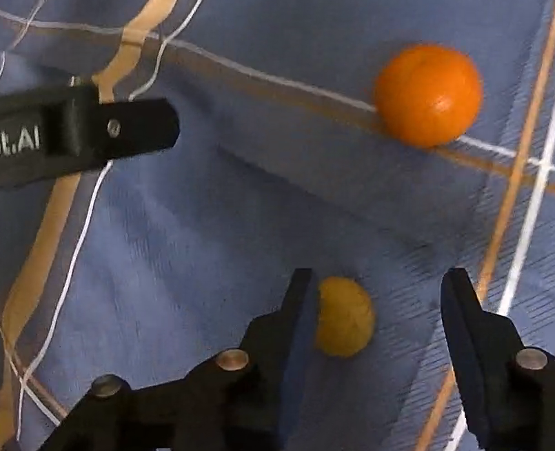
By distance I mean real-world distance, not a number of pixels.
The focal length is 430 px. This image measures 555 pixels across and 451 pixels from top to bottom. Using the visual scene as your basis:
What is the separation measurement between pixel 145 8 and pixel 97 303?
0.180 meters

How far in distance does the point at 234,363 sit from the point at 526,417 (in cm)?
5.8

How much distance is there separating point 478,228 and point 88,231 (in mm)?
189

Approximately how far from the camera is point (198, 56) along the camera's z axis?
0.680ft

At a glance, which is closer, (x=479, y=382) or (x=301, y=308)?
(x=479, y=382)

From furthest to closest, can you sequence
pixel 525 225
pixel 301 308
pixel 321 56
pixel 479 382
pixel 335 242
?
pixel 321 56 > pixel 335 242 > pixel 525 225 > pixel 301 308 > pixel 479 382

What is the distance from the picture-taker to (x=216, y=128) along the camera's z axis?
19.1cm

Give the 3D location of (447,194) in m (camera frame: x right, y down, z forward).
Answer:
(0.061, -0.011, 0.143)

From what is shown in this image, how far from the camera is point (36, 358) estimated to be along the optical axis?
21.5 cm

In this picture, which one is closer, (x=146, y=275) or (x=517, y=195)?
(x=517, y=195)

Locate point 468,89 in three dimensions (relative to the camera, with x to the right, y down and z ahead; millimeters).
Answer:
(63, -45, 125)

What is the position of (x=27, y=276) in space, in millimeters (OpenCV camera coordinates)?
(-159, 36, 231)

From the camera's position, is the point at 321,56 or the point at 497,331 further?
the point at 321,56

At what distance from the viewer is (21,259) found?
0.237 meters

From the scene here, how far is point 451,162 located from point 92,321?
18.4 cm

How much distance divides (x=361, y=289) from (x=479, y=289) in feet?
0.134

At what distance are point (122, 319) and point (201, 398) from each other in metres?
0.132

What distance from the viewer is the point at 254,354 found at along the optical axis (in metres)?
0.089

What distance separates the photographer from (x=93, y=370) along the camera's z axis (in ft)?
0.635

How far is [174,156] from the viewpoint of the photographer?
0.648ft

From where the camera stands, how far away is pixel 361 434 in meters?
0.138

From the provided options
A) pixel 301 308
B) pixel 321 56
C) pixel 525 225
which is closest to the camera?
pixel 301 308

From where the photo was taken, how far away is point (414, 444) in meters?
0.130
